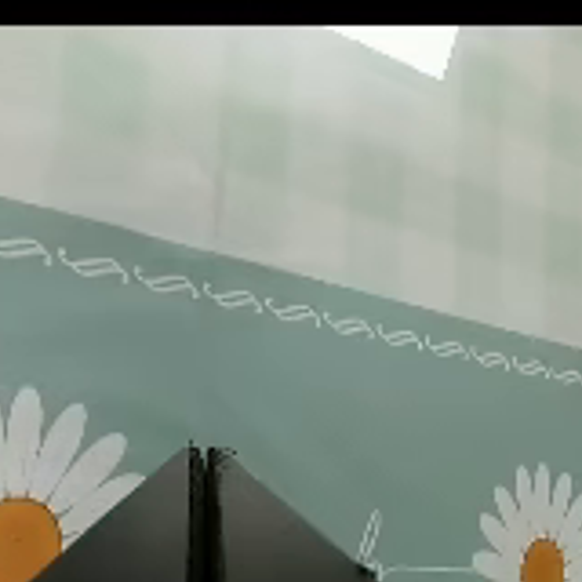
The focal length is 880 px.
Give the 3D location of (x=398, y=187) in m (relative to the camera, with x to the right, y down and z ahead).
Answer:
(0.055, -0.054, 0.464)

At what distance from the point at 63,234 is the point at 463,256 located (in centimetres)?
23.5

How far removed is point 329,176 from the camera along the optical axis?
436 mm

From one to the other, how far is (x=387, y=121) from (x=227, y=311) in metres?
0.146

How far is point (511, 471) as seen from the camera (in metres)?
0.491

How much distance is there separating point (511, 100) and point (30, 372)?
33.8cm

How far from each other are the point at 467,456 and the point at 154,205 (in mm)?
220

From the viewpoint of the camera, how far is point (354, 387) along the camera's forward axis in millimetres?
429

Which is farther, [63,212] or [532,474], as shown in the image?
[532,474]

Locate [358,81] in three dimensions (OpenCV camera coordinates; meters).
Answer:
(0.034, -0.106, 0.456)

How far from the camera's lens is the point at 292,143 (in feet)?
1.390

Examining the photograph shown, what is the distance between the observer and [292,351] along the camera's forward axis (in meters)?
0.408

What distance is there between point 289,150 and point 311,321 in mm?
82

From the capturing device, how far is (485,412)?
48.5cm

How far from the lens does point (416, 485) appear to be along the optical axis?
1.460 ft

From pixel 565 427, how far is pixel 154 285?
0.283 m

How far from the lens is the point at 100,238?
13.93 inches

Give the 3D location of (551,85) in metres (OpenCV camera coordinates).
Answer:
(0.158, -0.125, 0.558)

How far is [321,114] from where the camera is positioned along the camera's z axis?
0.438m

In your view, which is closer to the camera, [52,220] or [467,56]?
[52,220]
